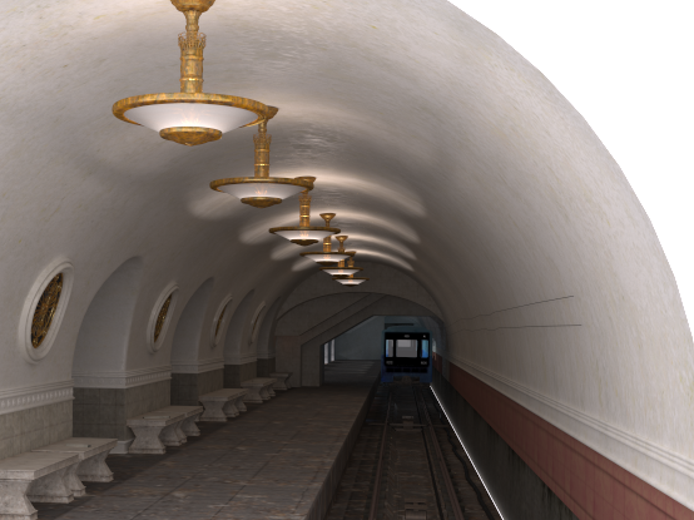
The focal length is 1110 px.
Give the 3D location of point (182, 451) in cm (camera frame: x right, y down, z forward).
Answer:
(-250, 291, 1663)

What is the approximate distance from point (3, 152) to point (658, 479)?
5.44 metres

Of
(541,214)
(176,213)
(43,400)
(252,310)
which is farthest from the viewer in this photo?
(252,310)

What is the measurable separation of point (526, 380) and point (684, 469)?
760 centimetres

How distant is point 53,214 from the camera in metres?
10.8

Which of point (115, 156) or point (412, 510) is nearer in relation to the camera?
point (115, 156)

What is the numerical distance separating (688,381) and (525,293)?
6.03m

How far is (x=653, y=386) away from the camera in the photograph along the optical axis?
6.79m

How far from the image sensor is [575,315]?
916cm

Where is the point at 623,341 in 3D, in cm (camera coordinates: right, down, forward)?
(180, 54, 749)

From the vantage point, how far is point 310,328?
35.7 meters

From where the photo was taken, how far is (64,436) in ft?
43.4

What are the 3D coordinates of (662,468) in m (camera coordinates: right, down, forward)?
(1.82, 1.21, 6.62)

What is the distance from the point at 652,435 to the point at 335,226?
16198mm

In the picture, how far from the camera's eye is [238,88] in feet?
32.4

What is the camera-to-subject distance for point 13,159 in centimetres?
900

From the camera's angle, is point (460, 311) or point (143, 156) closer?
point (143, 156)

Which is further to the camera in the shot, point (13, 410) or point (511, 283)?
point (511, 283)

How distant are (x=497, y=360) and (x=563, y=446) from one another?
6.87 m

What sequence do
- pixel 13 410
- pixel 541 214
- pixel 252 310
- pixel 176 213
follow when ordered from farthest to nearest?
pixel 252 310 → pixel 176 213 → pixel 13 410 → pixel 541 214

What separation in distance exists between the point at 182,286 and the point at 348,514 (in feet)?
15.6

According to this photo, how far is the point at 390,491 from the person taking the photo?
20357 mm

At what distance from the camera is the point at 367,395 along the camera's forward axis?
32474mm
